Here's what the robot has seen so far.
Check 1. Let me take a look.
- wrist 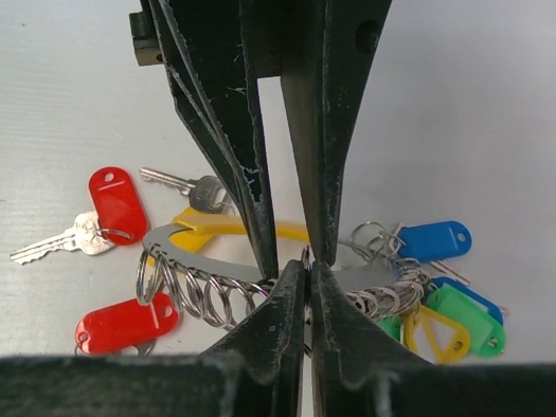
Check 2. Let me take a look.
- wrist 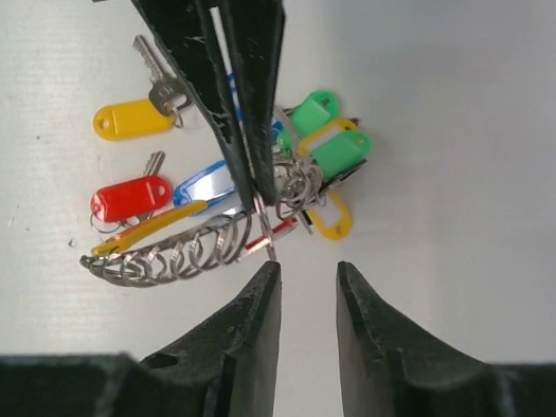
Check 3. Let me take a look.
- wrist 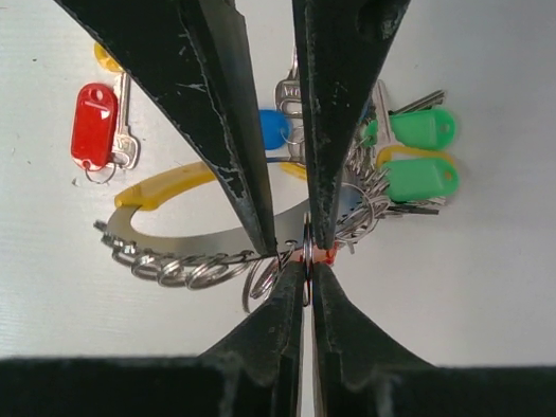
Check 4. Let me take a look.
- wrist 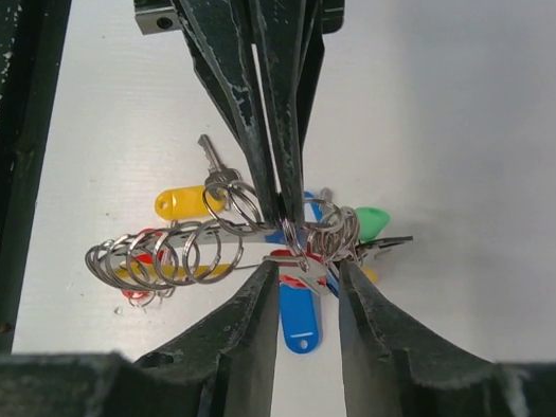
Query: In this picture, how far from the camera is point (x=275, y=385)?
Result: 288 mm
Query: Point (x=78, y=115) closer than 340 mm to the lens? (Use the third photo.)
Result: yes
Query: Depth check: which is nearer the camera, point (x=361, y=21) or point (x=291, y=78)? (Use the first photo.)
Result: point (x=361, y=21)
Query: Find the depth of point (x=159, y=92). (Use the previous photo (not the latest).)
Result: 90 mm
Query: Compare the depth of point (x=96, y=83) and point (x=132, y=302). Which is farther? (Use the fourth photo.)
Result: point (x=96, y=83)
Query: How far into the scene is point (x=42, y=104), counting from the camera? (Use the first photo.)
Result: 278 mm
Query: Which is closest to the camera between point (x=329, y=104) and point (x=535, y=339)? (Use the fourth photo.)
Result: point (x=535, y=339)
